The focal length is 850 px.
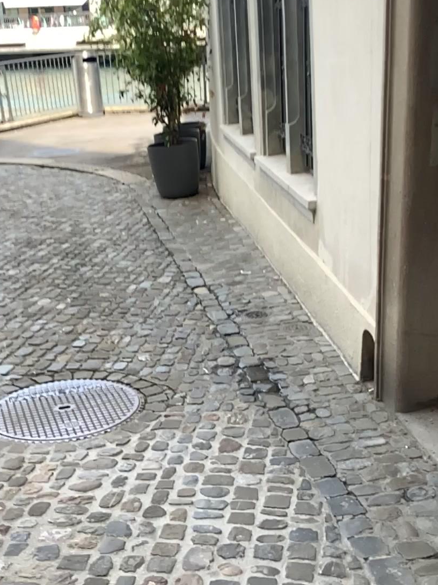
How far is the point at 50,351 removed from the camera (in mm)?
4674

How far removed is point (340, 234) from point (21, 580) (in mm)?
2478

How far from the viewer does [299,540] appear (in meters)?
2.77

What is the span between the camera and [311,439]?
349cm

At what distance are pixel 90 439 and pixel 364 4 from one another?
2.24m

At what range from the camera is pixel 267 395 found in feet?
13.0

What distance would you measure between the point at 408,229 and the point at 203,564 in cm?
160

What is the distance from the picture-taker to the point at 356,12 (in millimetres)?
3951

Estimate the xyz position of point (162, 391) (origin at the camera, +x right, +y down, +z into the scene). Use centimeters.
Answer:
(-27, 47, 406)

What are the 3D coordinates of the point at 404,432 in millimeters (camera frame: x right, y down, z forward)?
(776, 580, 3503)

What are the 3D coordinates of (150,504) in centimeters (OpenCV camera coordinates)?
(-25, 76, 303)

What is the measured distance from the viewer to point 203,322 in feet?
16.3

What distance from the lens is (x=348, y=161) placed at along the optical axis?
427 cm

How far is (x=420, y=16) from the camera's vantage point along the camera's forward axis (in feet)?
10.5

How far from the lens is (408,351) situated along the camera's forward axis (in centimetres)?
360
